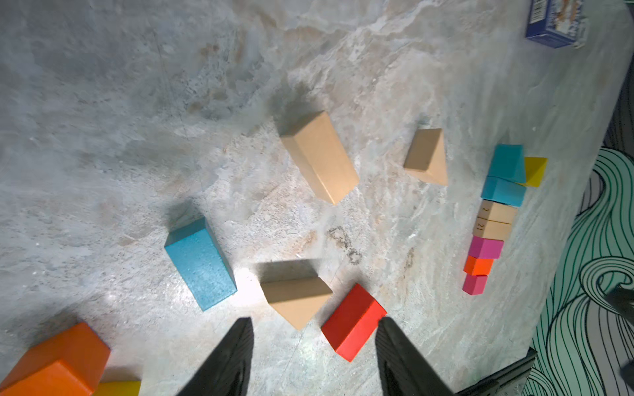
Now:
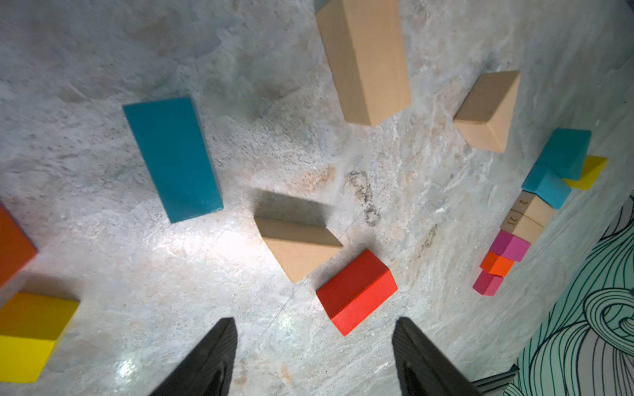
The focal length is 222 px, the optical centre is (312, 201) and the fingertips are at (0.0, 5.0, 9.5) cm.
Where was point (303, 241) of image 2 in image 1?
[299, 297]
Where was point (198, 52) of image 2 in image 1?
[204, 187]
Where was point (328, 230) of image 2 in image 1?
[319, 278]
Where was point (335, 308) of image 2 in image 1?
[338, 340]
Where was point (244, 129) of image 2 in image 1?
[242, 225]
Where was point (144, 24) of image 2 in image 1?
[167, 183]
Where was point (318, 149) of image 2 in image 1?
[300, 221]
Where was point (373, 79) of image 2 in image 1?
[328, 176]
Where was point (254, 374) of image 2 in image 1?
out of view
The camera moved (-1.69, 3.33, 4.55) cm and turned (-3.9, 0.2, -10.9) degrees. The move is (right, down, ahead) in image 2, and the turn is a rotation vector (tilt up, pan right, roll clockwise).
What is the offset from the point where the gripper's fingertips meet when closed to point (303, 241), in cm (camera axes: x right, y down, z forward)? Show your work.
Same point in image 1: (299, 297)
Lens distortion: small, but non-square pixels can throw off triangulation
Depth by eye ≈ 13.4 cm
Right of the camera = (x − centre x) × depth / focal length = (303 − 312) × 13.4 / 222 = -0.5 cm
Down from the camera = (y − centre y) × depth / focal length = (241 − 201) × 13.4 / 222 = 2.4 cm
From the fingertips = (right, down, depth) − fingertips = (-0.5, 2.4, 13.4) − (0.0, 5.0, 9.5) = (-0.5, -2.6, 3.9) cm
If I closed now, would that point be between the fingertips? no
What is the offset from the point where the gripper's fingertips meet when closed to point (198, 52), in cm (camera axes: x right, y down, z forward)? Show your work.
Same point in image 1: (204, 187)
Lens distortion: small
With the camera's turn undone = (204, 187) rotated by (3.9, -0.2, 10.9) degrees = (208, 151)
Disparity in y = 151 − 52 = 99 px
Pixels from centre = 151 − 201 = -50 px
Depth = (focal length × move down − pixels from centre × move ahead) / disparity = (222 × 3.33 − (-50) × 4.55) / 99 = (739.26 − (-227.5)) / 99 = 966.76 / 99 = 9.8 cm
Right of the camera ≈ -5.0 cm
Down from the camera ≈ -6.2 cm
From the fingertips = (right, down, depth) − fingertips = (-5.0, -6.2, 9.8) − (0.0, 5.0, 9.5) = (-5.0, -11.2, 0.3) cm
If I closed now, would that point be between the fingertips? no
